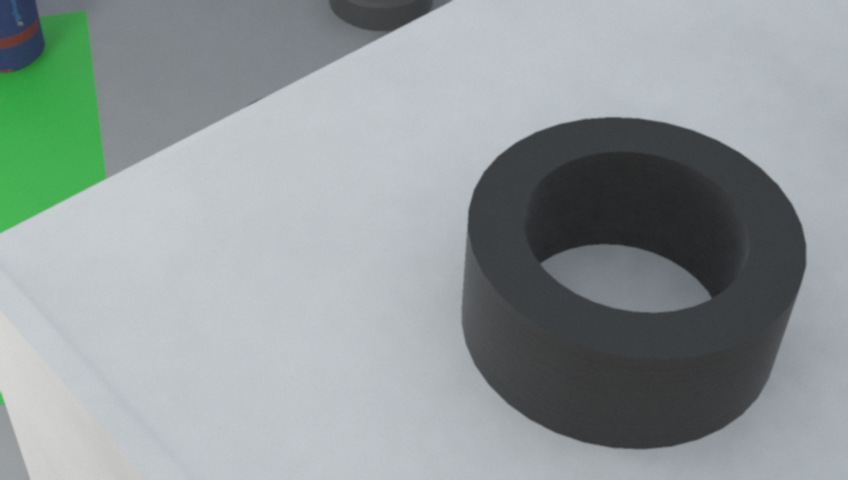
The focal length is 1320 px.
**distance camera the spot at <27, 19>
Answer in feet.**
4

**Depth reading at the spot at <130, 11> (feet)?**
4

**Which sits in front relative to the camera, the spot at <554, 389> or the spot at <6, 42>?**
spot at <554, 389>

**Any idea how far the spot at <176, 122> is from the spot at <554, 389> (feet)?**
3

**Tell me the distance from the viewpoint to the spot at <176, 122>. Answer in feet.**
4

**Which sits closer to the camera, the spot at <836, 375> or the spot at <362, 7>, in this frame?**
spot at <836, 375>

